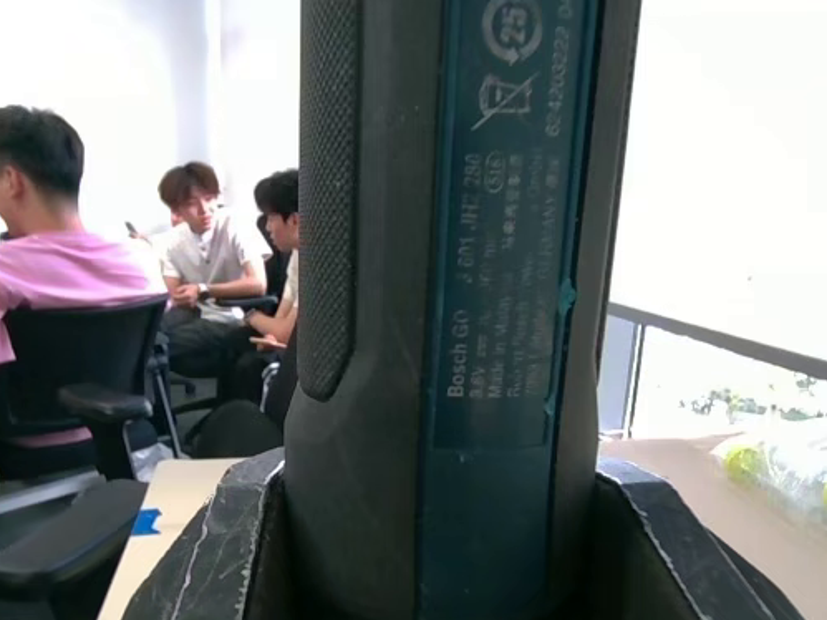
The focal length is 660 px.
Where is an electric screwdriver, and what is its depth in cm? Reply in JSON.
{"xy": [466, 123], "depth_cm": 5.8}
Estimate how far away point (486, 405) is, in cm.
6.4
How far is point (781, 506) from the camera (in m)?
0.504
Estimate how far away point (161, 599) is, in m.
0.062
